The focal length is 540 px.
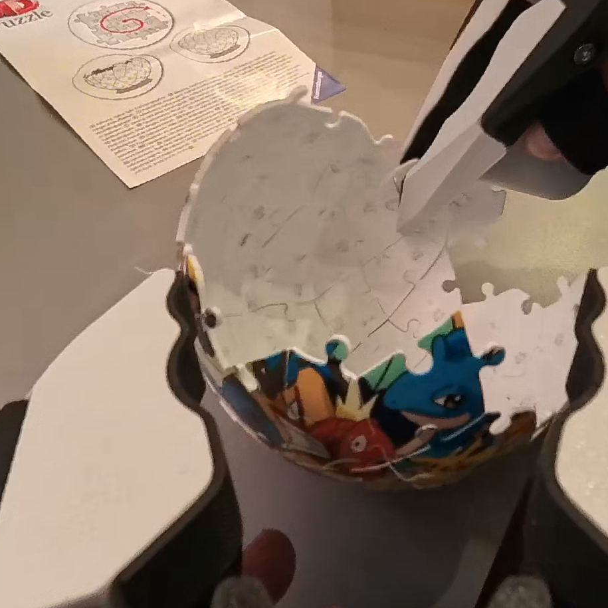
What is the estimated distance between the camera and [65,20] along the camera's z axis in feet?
1.24

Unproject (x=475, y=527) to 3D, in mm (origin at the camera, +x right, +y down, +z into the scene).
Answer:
(64, 83, 189)

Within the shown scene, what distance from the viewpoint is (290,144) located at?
0.642ft

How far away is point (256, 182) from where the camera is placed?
0.620 feet

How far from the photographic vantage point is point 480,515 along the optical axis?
0.626 ft

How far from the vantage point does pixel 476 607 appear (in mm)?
177

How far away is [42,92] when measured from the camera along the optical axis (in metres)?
0.33

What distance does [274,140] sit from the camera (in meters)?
0.19

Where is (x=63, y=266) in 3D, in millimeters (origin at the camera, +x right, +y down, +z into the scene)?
(-105, -16, 262)

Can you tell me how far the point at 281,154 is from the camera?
194 millimetres

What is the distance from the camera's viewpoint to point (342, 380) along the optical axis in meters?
0.13

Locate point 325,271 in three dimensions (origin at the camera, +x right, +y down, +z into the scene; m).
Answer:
(0.010, -0.012, 0.206)
